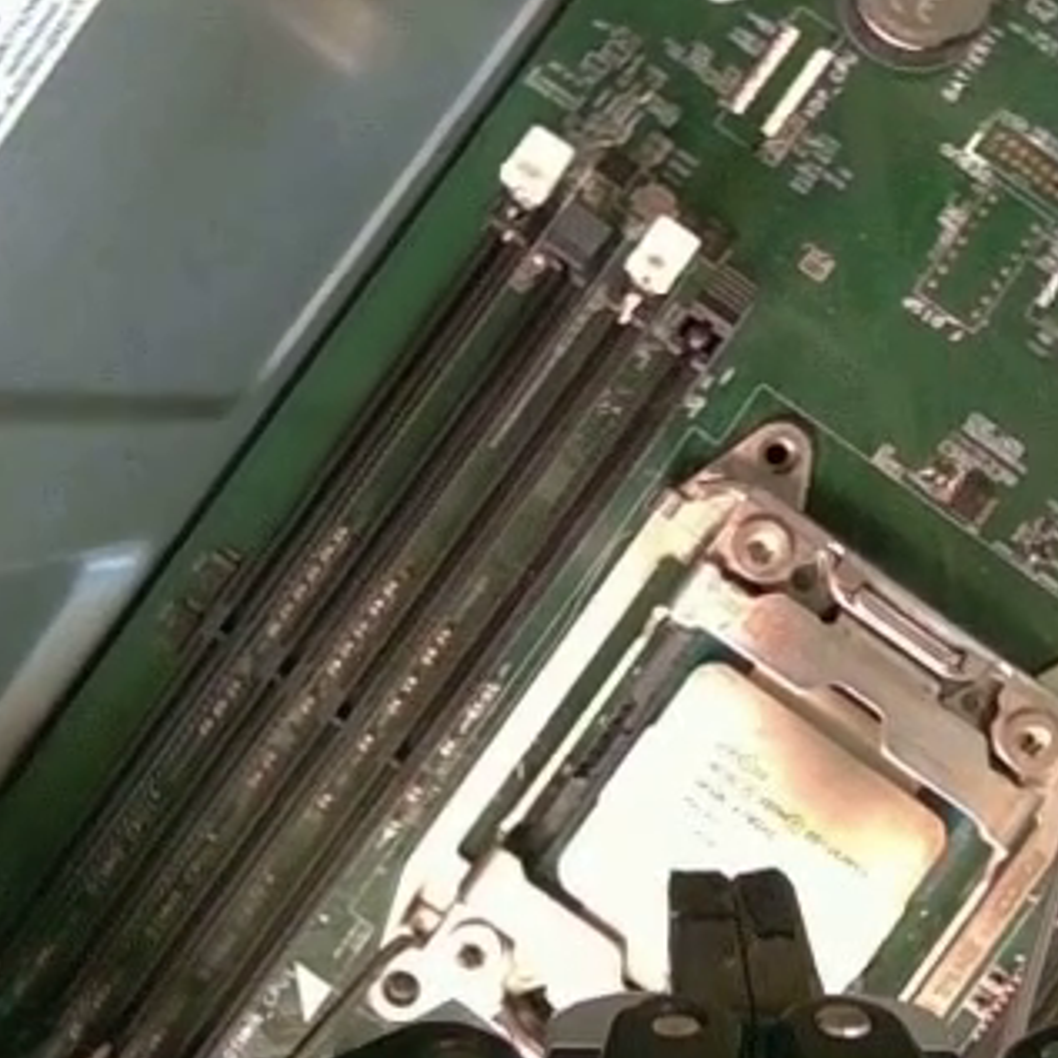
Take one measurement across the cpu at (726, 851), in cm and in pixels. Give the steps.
Actual size ~ 4.3 cm
Endpoints: (616, 774), (873, 955)
Apparent size = sqrt((873 - 616)**2 + (955 - 774)**2) = 314 px
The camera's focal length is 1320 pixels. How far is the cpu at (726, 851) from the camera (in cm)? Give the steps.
Depth = focal length * actual size / apparent size = 1320 * 4.3 / 314 = 18.1 cm
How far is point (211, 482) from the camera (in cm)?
19.3
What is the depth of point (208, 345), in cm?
15.9
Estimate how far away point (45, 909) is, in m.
0.19
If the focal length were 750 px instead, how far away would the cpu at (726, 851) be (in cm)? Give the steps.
Depth = focal length * actual size / apparent size = 750 * 4.3 / 314 = 10.3 cm
